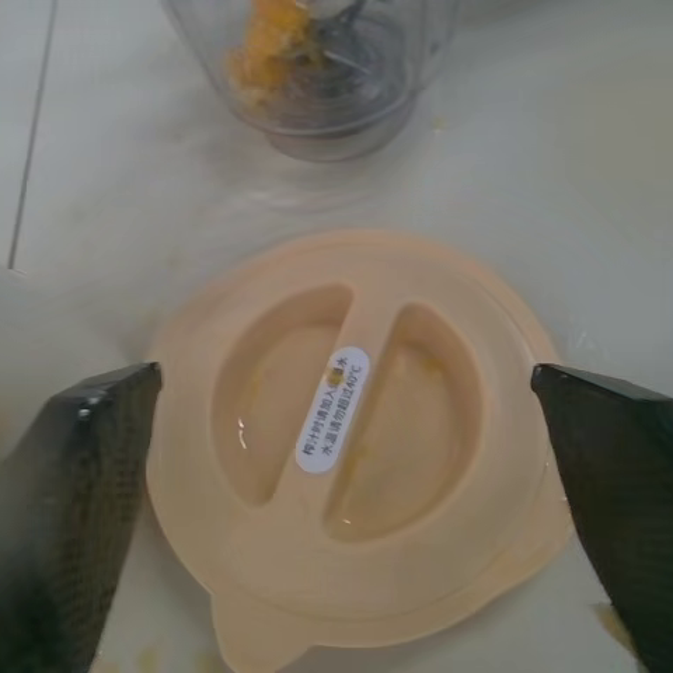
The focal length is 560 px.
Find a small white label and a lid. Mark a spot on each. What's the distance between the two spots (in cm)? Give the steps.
Small white label: pixel (321, 438), depth ≈ 15.4 cm
Lid: pixel (354, 477), depth ≈ 15.8 cm
Offset across the image ≈ 1.5 cm
Depth offset = 15.8 - 15.4 = 0.4 cm
Distance = √(offset across the image² + depth offset²) = √(1.5² + 0.4²) = 1.6 cm
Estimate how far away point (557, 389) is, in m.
0.09
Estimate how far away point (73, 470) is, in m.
0.06
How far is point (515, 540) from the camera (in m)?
0.14
